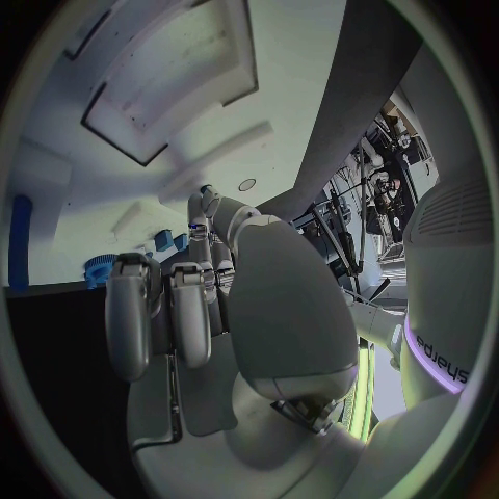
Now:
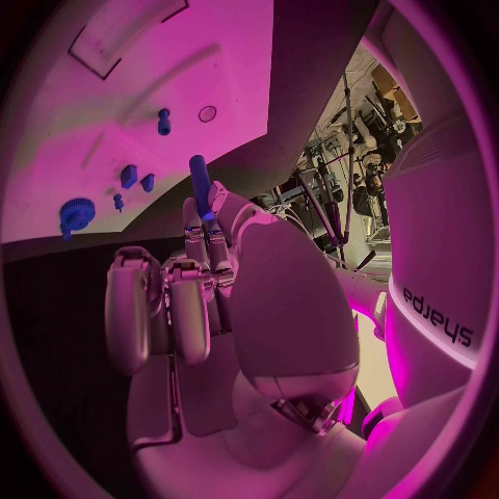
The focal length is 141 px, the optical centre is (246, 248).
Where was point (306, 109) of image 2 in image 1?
[329, 163]
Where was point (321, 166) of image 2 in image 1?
[334, 198]
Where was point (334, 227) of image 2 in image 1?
[348, 257]
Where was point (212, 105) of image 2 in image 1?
[253, 178]
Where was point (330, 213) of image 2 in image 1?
[343, 243]
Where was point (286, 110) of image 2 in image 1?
[313, 167]
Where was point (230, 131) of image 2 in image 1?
[262, 192]
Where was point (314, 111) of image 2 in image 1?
[336, 163]
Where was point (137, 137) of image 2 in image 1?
[176, 208]
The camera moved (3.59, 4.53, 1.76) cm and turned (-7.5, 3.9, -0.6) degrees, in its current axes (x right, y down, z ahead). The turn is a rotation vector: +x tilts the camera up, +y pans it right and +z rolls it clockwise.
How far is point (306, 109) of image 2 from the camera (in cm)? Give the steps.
Match in image 1: (329, 163)
Lens distortion: too large to triangulate
Depth ≈ 19.2 cm
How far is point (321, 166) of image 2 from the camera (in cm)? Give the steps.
Match in image 1: (334, 198)
Lens distortion: too large to triangulate
Depth ≈ 59.3 cm
